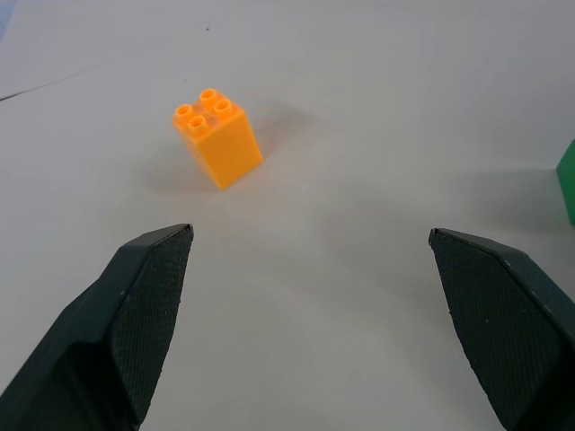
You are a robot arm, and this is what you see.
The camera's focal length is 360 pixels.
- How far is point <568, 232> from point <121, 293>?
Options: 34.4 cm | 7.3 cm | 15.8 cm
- 15.8 cm
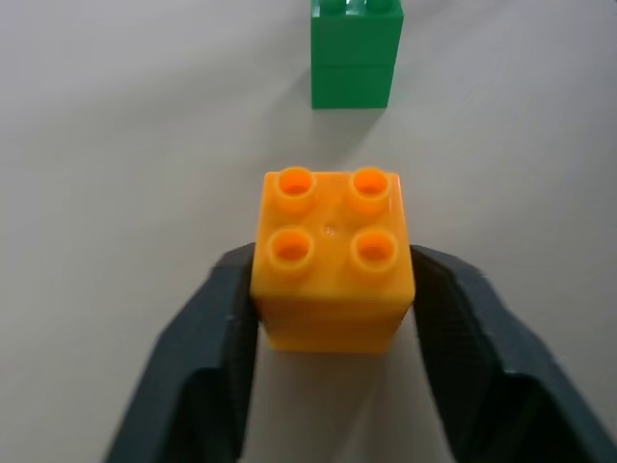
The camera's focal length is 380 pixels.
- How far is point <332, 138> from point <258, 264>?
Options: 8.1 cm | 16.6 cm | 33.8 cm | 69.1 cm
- 8.1 cm
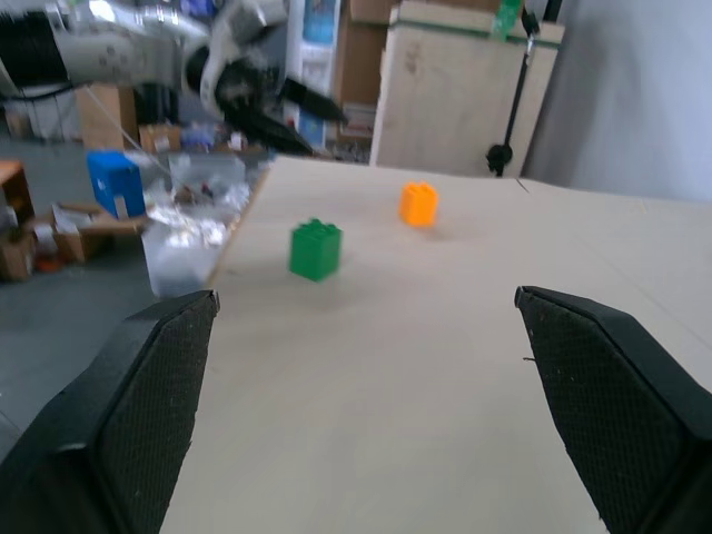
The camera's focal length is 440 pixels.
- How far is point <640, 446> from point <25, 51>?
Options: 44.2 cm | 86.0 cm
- 44.2 cm
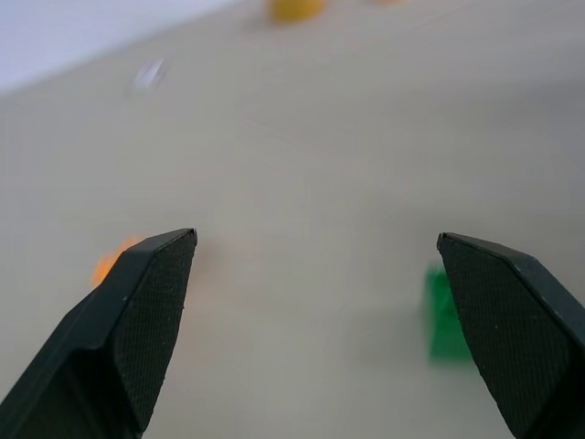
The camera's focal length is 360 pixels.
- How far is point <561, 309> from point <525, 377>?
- 1.5 cm
